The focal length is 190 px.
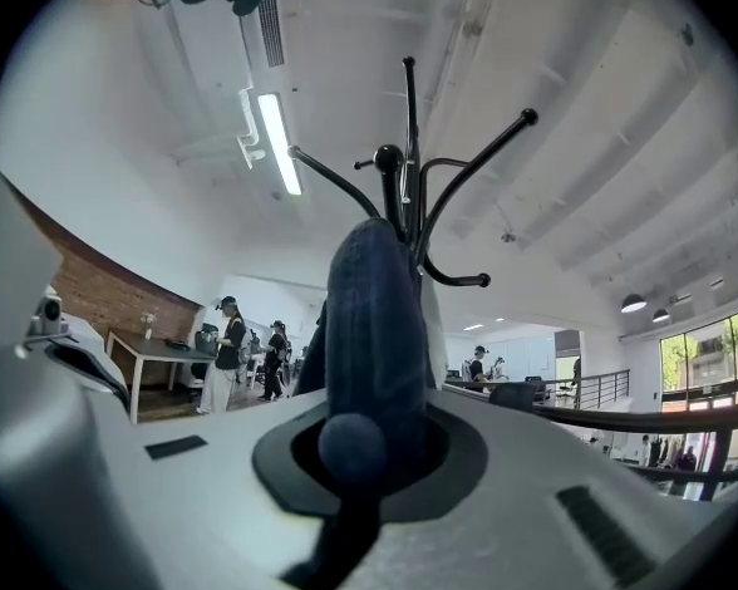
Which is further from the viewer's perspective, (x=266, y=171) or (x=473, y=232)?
(x=473, y=232)

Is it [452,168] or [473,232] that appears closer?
[452,168]

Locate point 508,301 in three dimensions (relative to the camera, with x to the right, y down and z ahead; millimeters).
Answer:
(2790, 153, 3266)

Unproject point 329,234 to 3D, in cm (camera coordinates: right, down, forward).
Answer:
(-71.7, -109.8, 328.8)

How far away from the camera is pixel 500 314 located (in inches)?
131.85

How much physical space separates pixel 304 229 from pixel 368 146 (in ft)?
6.231

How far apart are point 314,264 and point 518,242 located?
3704 millimetres

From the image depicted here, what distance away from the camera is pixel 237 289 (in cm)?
312.3

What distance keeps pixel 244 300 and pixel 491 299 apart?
4.826 m

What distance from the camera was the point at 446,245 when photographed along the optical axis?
325.3cm

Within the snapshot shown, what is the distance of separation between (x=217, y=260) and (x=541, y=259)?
5.939 metres

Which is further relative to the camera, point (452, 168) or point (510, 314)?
point (510, 314)

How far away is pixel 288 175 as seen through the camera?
1.738m

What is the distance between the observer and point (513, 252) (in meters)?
3.032

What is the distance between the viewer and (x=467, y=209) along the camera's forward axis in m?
2.474

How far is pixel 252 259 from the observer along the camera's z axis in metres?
3.055

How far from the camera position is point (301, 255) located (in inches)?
124.69
